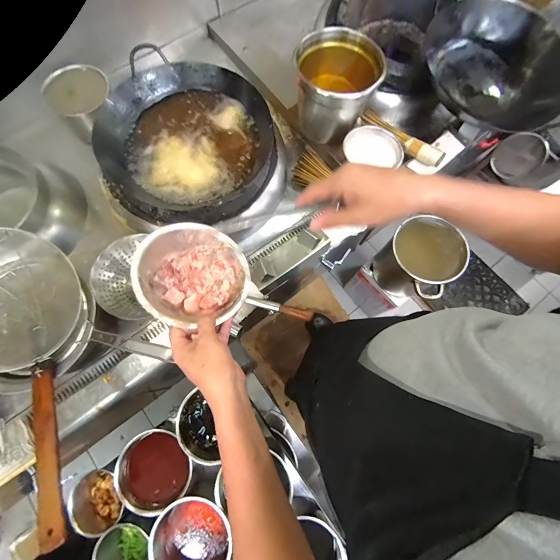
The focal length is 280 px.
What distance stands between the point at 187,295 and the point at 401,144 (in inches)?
30.09

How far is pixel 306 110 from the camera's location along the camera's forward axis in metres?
0.813

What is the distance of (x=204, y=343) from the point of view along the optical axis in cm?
35.7

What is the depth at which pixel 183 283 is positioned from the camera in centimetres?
46.5

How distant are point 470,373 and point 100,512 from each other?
78.0 cm

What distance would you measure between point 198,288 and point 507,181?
152.6 cm

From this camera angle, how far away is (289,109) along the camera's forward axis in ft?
3.026

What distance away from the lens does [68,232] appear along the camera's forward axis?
2.753ft

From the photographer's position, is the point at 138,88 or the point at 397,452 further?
the point at 138,88

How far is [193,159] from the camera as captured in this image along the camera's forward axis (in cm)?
72.8

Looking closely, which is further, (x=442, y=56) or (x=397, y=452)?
(x=442, y=56)

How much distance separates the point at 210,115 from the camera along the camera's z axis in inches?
30.13

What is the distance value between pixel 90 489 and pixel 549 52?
1.613 m

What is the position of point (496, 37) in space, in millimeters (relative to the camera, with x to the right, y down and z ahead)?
(648, -726, 844)

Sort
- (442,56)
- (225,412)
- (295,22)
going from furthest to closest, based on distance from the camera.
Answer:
(295,22) > (442,56) > (225,412)

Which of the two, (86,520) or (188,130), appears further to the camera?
(188,130)

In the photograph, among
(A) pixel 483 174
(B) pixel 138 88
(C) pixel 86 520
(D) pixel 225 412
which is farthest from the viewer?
(A) pixel 483 174

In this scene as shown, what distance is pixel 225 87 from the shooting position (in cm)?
76.4

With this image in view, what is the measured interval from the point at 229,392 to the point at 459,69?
114.6 centimetres

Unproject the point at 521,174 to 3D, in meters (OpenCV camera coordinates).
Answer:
(1.068, -0.467, 1.244)

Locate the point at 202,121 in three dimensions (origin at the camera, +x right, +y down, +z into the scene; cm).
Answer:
(-21.0, -42.7, 75.8)

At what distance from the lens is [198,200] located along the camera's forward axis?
69.6 centimetres

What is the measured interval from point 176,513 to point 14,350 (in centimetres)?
49.3
